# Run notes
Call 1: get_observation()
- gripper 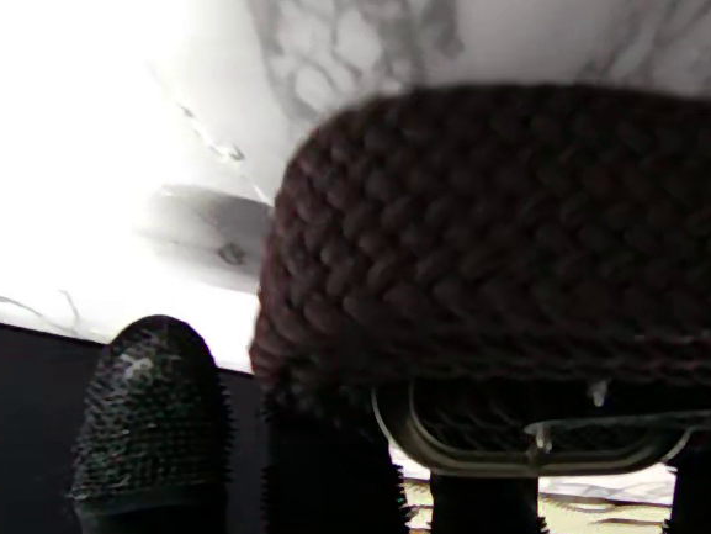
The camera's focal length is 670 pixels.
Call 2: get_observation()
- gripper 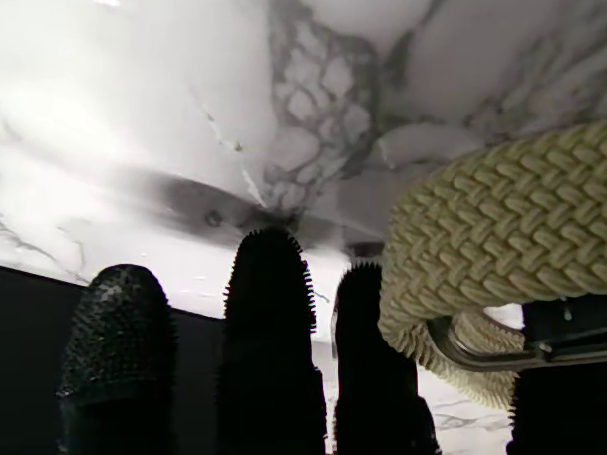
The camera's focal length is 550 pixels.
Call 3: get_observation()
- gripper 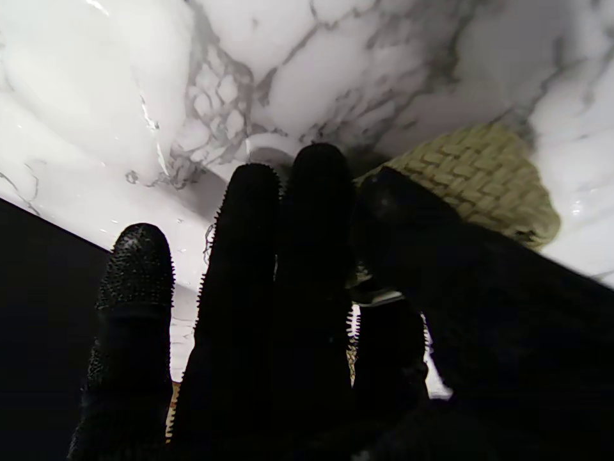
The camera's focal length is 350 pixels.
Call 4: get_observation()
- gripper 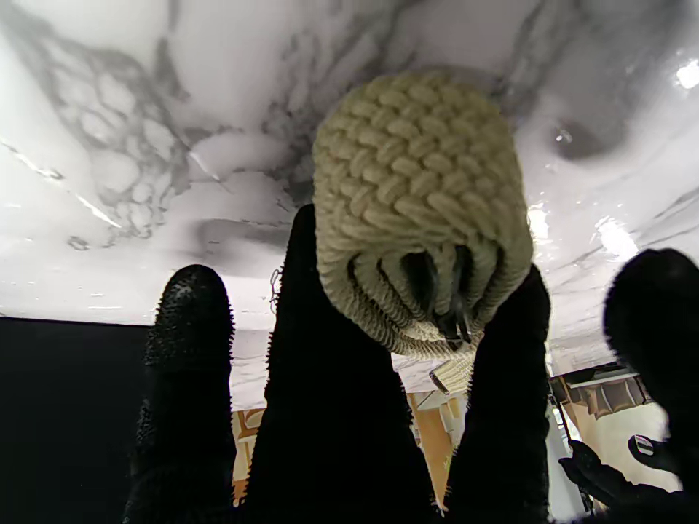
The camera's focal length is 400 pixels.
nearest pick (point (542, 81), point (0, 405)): point (542, 81)
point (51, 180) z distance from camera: 9.1 cm
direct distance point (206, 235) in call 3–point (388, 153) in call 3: 9.1 cm
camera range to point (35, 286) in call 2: 17.7 cm
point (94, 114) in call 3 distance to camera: 10.5 cm
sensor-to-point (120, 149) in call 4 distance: 8.5 cm
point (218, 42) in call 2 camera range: 9.2 cm
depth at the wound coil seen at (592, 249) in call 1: 7.4 cm
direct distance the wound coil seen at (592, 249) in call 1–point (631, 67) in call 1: 2.2 cm
